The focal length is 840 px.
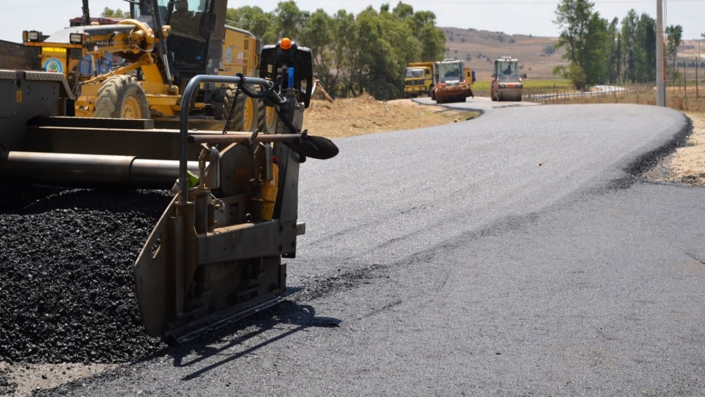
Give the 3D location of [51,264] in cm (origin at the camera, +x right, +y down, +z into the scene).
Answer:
(-170, 37, 477)

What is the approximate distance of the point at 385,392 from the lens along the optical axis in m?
3.97

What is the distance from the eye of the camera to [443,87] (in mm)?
43188

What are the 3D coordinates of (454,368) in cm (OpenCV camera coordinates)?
(52, 87, 434)

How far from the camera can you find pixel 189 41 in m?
12.5

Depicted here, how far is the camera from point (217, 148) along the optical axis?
5008 mm

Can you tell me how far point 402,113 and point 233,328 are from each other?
83.6ft

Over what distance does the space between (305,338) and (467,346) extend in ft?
3.00

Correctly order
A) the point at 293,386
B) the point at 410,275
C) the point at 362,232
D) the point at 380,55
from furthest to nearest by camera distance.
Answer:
the point at 380,55
the point at 362,232
the point at 410,275
the point at 293,386

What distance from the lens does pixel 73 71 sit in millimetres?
10773

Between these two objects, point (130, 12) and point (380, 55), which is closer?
point (130, 12)

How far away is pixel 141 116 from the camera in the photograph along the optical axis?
9438 mm

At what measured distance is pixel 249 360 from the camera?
14.2 ft

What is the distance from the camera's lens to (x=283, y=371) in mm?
4191

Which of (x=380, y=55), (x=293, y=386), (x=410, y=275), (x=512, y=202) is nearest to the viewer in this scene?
(x=293, y=386)

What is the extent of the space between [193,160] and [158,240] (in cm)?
112

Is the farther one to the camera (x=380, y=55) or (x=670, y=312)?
(x=380, y=55)

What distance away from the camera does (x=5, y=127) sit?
19.1 feet

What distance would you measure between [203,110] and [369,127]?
11.7 meters

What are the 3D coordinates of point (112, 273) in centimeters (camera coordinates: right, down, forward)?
(-136, 42, 477)

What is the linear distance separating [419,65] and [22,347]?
188 feet

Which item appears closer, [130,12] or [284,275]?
[284,275]

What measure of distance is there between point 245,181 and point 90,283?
42.4 inches
